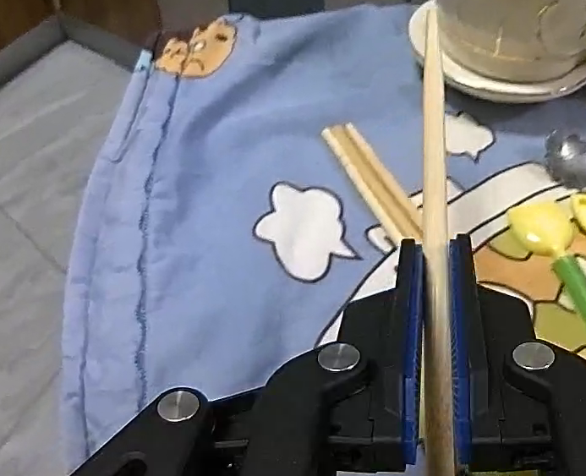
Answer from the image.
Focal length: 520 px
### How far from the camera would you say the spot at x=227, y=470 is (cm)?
8.0

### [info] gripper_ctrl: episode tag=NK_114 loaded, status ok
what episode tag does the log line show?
the episode tag is NK_114.

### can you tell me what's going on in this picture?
a black gripper is holding a wooden stick above a blue cartoon-print cloth, with a couple more sticks lying on the cloth and a few other items off to the right.

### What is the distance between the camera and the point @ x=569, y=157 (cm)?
20.2

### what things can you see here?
there's a blue cartoon cloth, some wooden sticks, a pale round container on a white base, a yellow and green item, something shiny and silver at the right edge, and a black gripper with blue pads.

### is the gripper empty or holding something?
it's holding a long thin wooden stick between its fingers.

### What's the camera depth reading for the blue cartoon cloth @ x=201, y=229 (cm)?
20.5

